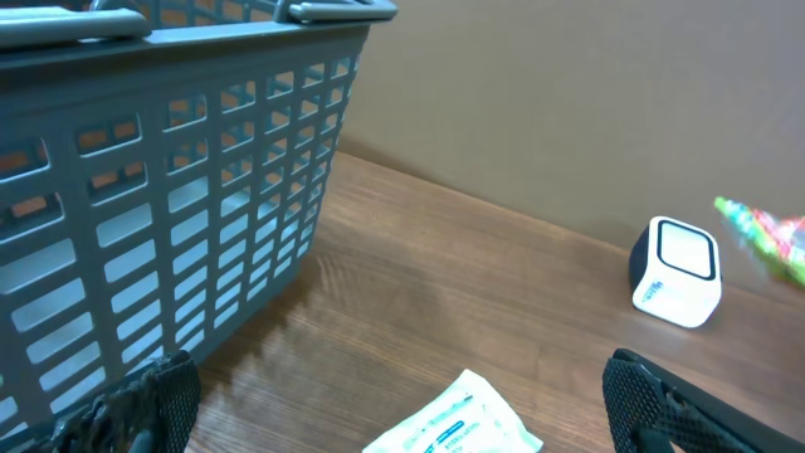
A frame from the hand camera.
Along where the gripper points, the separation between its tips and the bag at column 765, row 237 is 24.8 centimetres.
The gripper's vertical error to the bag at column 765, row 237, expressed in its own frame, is 9.3 centimetres down.
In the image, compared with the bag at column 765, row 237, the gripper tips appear lower.
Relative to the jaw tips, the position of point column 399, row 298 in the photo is higher.
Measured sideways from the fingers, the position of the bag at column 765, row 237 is 32.1 centimetres right.
